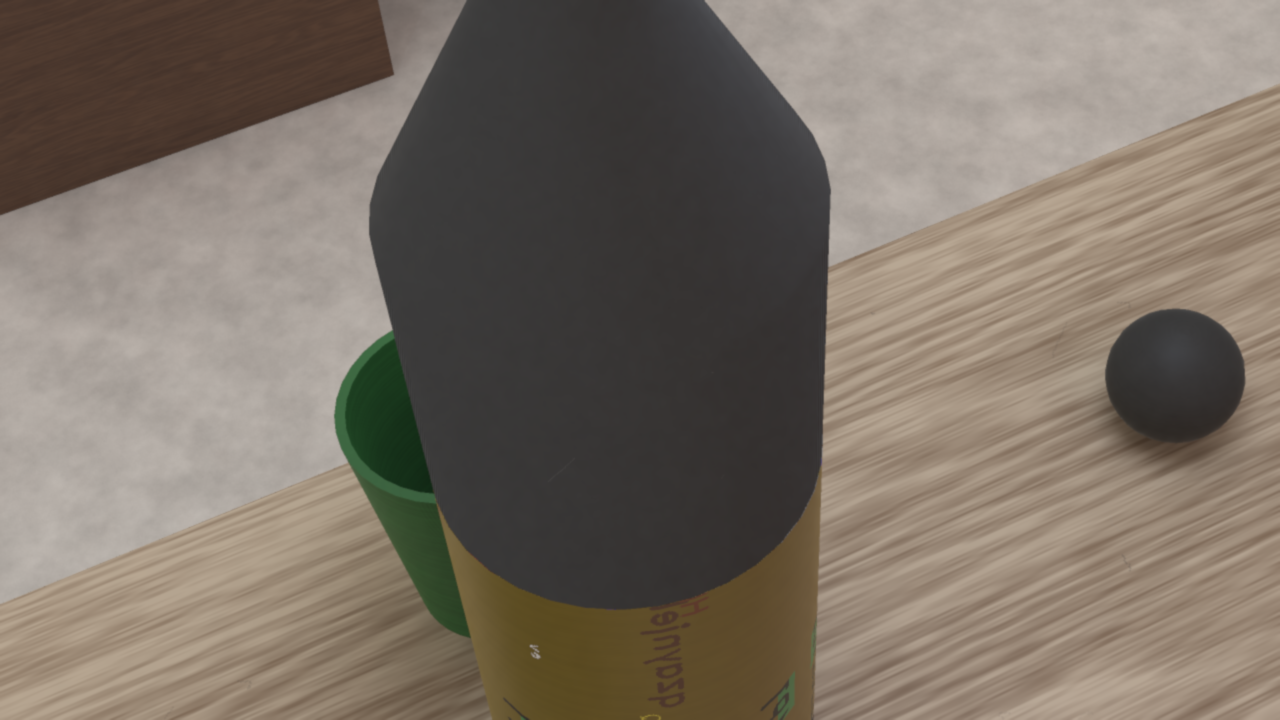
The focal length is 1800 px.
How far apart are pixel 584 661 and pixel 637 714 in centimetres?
2.5

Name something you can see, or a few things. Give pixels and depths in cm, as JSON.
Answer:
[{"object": "ball", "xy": [1175, 375], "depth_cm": 55.1}]

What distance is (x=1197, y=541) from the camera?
55.8cm

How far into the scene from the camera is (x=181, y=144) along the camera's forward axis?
2034 millimetres

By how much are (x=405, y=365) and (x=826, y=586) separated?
0.784 ft

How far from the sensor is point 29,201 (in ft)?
6.550

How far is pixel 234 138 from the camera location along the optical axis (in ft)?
6.738

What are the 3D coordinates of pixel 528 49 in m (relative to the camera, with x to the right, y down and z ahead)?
(-0.018, -0.051, 0.294)

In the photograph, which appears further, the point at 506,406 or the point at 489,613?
the point at 489,613

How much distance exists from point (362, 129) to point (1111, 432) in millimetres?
1565

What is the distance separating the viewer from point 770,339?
327mm

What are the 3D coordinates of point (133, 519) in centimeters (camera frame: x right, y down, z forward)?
(-48.6, 15.3, 172.5)

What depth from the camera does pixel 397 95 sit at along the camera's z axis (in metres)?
2.083

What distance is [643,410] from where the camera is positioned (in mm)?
323

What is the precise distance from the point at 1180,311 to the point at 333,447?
4.244 ft

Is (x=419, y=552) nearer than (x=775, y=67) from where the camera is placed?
Yes

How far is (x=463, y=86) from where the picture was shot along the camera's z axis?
0.305 metres

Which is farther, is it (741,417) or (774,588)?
(774,588)
